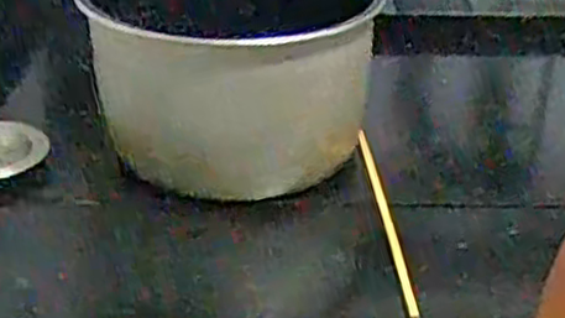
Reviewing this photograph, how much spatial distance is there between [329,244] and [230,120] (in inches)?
5.29

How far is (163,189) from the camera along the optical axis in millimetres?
642

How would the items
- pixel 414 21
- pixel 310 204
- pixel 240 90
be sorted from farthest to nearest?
pixel 414 21 → pixel 310 204 → pixel 240 90

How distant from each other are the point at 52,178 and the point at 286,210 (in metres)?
0.166

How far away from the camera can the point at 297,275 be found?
2.266ft

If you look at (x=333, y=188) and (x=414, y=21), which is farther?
(x=414, y=21)

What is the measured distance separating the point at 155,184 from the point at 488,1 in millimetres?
489

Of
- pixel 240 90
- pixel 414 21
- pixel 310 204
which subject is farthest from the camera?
pixel 414 21

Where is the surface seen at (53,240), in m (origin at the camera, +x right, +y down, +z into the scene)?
(-0.161, 0.059, 0.653)

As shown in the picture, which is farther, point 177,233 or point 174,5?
point 174,5

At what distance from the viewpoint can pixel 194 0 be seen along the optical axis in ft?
2.414

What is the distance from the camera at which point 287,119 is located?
25.27 inches

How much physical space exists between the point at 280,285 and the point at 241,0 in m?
0.235

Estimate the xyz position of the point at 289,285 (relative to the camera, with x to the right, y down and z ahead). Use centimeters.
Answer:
(0.6, 9.9, 69.3)

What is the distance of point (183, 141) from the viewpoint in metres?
0.624

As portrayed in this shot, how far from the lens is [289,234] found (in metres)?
0.677

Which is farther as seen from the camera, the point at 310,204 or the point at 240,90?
the point at 310,204

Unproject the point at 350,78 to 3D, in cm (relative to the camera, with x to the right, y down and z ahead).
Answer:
(5.0, -5.8, 65.1)

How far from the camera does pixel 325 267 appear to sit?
69.5cm

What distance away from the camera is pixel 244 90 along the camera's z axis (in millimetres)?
603

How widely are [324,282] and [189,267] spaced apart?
0.109 metres

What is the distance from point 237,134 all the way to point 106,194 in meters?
0.106

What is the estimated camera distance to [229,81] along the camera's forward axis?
1.933ft
